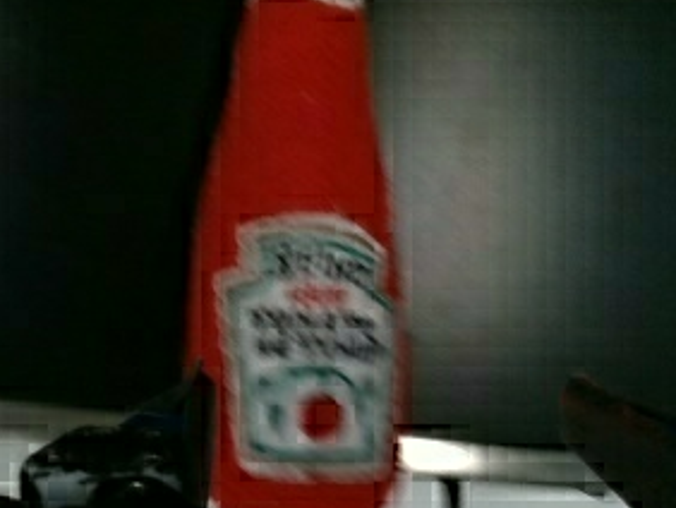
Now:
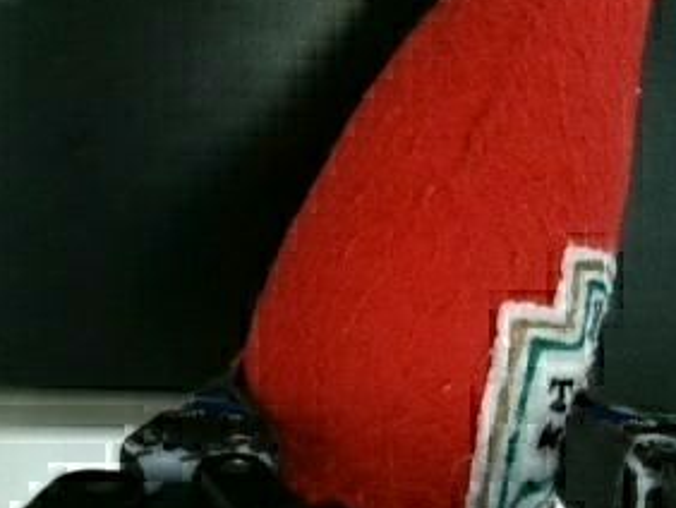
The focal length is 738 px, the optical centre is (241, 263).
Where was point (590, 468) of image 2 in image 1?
on the gripper
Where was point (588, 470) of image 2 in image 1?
on the gripper
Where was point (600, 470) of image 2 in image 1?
on the gripper
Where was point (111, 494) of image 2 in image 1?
on the gripper
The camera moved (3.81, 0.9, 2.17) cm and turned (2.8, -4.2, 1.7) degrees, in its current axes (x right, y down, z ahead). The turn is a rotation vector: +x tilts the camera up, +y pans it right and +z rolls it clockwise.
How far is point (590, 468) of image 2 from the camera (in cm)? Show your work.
In image 1: it moves with the camera, so can't triangulate
Estimated depth ≈ 12.9 cm
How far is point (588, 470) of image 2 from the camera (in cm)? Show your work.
In image 1: it moves with the camera, so can't triangulate
Estimated depth ≈ 12.9 cm
